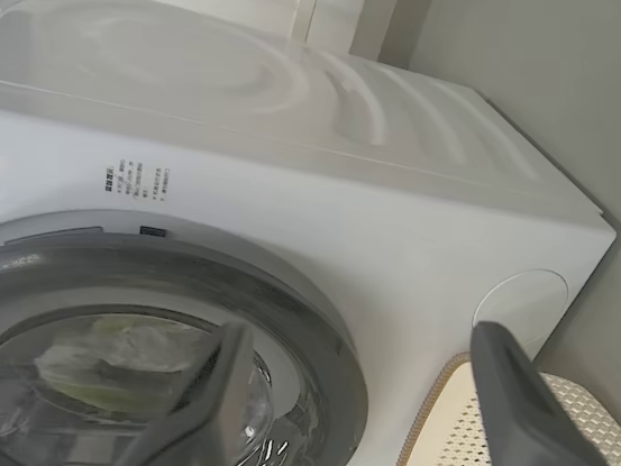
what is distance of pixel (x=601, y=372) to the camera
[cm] 52.6 centimetres
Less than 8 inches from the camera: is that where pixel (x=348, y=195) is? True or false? false
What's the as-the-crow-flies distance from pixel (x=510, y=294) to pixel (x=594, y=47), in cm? 31.0 centimetres
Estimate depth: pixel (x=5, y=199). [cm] 40.7 centimetres
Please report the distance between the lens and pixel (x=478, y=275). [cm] 51.0 centimetres
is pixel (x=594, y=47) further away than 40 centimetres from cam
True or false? true
